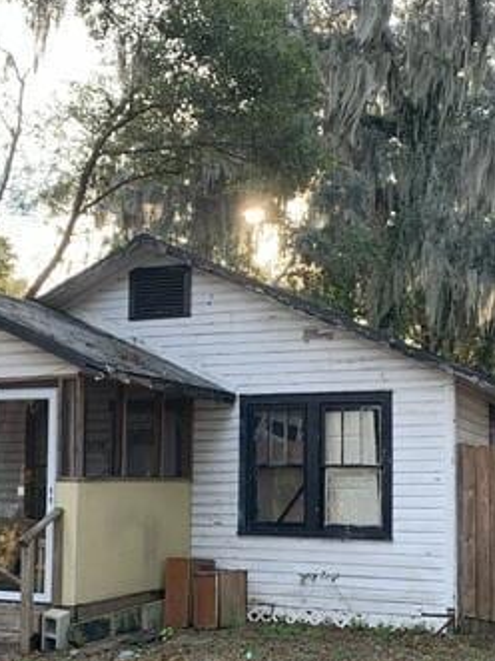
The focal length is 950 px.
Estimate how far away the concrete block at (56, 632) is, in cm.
844.5
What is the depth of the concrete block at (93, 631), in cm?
877.0
